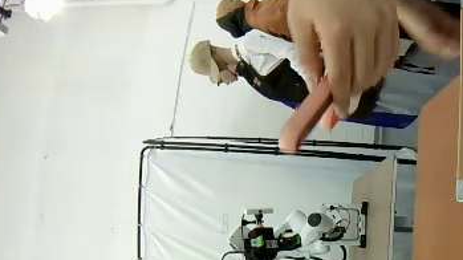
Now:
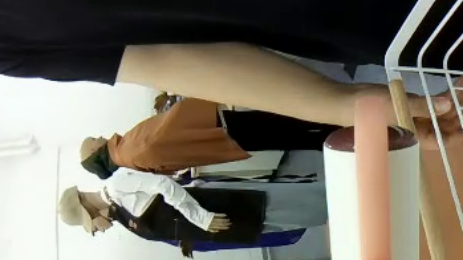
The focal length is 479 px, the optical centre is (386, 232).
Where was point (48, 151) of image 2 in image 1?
[183, 4]
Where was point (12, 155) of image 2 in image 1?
[146, 4]
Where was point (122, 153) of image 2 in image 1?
[258, 16]
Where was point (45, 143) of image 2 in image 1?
out of view
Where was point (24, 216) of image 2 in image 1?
[150, 61]
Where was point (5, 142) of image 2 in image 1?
out of view
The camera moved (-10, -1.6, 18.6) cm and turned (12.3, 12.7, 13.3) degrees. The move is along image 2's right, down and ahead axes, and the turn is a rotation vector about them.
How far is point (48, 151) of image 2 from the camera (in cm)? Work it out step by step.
Match in image 1: (183, 4)
Lens distortion: too large to triangulate
Depth by eye ≈ 433.1 cm
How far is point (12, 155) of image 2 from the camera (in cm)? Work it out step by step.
Match in image 1: (146, 4)
Lens distortion: too large to triangulate
Depth by eye ≈ 411.2 cm
